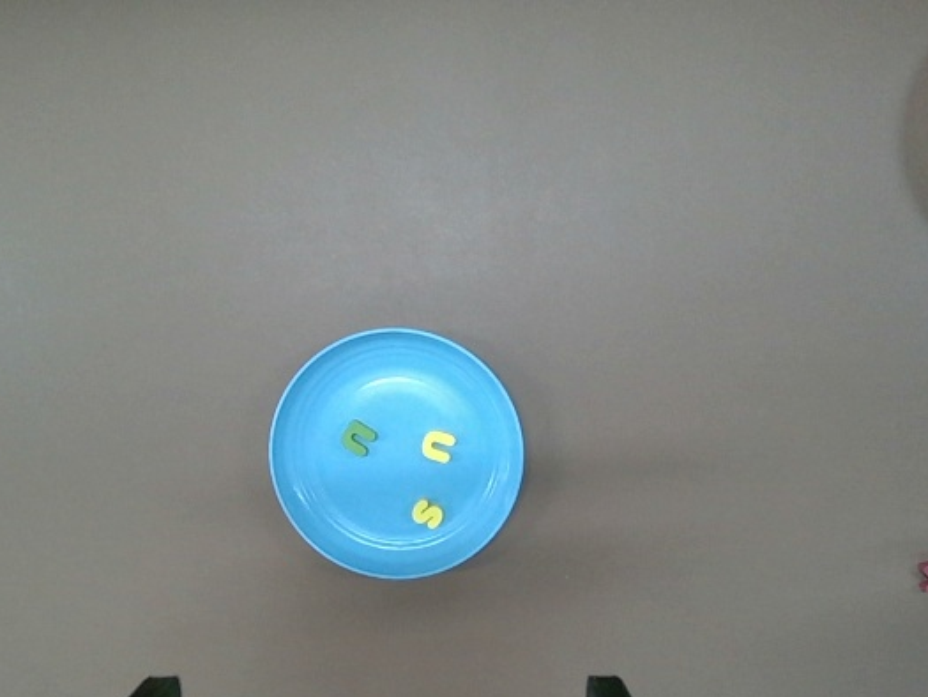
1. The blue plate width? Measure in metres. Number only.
0.196
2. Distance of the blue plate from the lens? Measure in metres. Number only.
0.547
